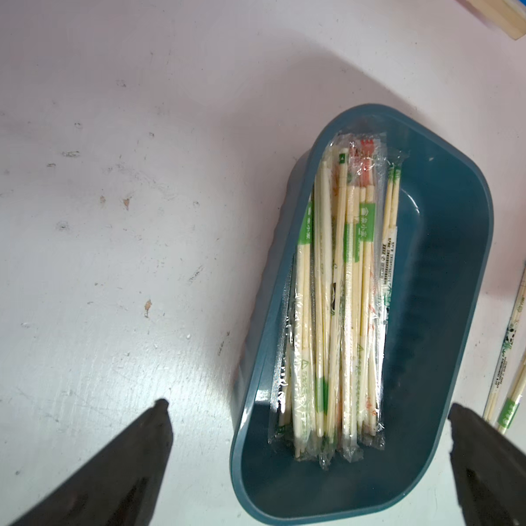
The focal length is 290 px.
If the end effector travels 0.07 m straight along where it's pointed, does it stop short of the paired disposable chopsticks at (338, 296)? Return a boolean.
=> true
